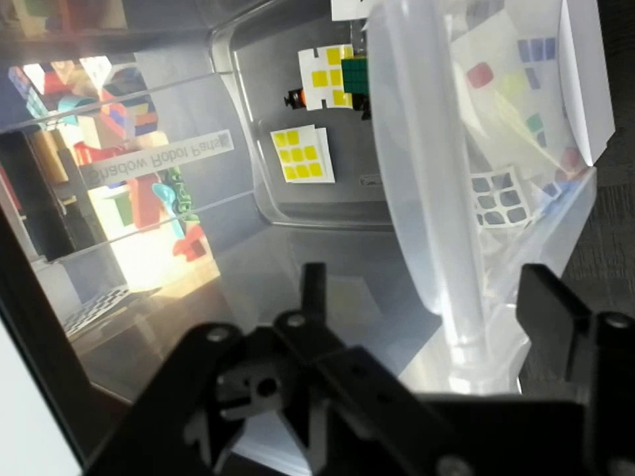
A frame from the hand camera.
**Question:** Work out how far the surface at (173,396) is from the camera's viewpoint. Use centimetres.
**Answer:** 9.3 cm

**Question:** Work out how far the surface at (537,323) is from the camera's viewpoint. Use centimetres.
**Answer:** 15.0 cm

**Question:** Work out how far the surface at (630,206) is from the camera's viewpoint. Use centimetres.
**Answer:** 119.0 cm

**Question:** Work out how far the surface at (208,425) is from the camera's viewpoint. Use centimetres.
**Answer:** 10.1 cm

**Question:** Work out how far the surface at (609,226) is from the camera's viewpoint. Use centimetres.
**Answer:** 123.6 cm

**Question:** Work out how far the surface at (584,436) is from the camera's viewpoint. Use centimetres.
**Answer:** 8.4 cm

